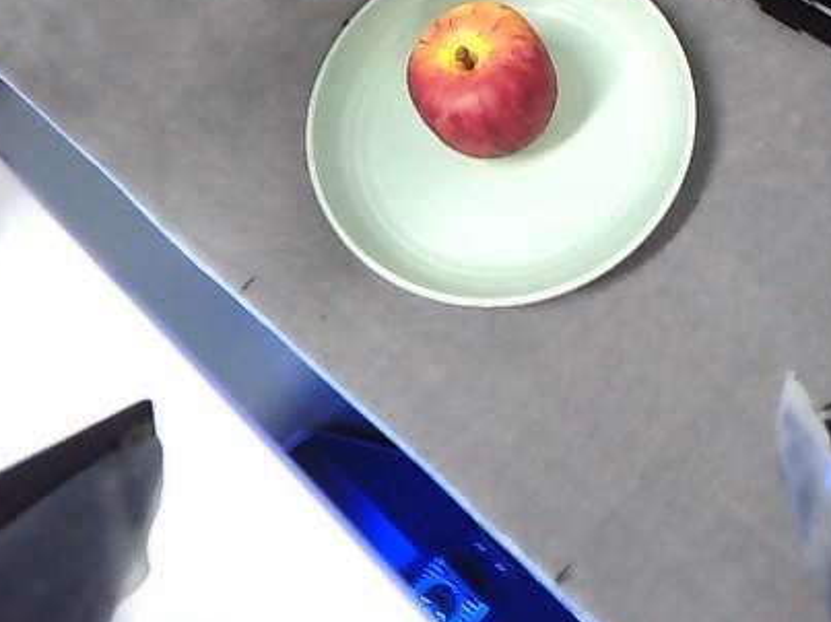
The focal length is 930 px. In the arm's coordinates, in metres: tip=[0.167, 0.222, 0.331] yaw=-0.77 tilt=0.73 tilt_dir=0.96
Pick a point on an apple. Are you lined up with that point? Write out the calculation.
Apple: pixel (483, 79)
Spot straight below the gripper: (568, 534)
Error right in the image ≈ -0.030 m
Error up in the image ≈ 0.198 m
Image right, in the arm's axes = (cos(yaw), sin(yaw)) = (cos(-0.77), sin(-0.77)) = (0.718, -0.696)
Image up, in the arm's axes = (-sin(yaw), cos(yaw)) = (0.696, 0.718)
Move = error right × image right + error up × image up = -0.030 × (0.718, -0.696) + 0.198 × (0.696, 0.718) = (0.116, 0.163) m
New position = tip + move = (0.167, 0.222) + (0.116, 0.163) = (0.283, 0.385) m
Length of the move = √(0.116² + 0.163²) = 0.200 m
Lined up (within 0.02 m)? 0.200 ≥ 0.02, so no
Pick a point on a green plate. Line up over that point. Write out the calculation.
Green plate: pixel (524, 227)
Spot straight below the gripper: (568, 534)
Error right in the image ≈ -0.017 m
Error up in the image ≈ 0.150 m
Image right, in the arm's axes = (cos(yaw), sin(yaw)) = (cos(-0.77), sin(-0.77)) = (0.718, -0.696)
Image up, in the arm's axes = (-sin(yaw), cos(yaw)) = (0.696, 0.718)
Move = error right × image right + error up × image up = -0.017 × (0.718, -0.696) + 0.150 × (0.696, 0.718) = (0.092, 0.120) m
New position = tip + move = (0.167, 0.222) + (0.092, 0.120) = (0.259, 0.342) m
Length of the move = √(0.092² + 0.120²) = 0.151 m
Already lined up (within 0.02 m)? 0.151 ≥ 0.02, so no
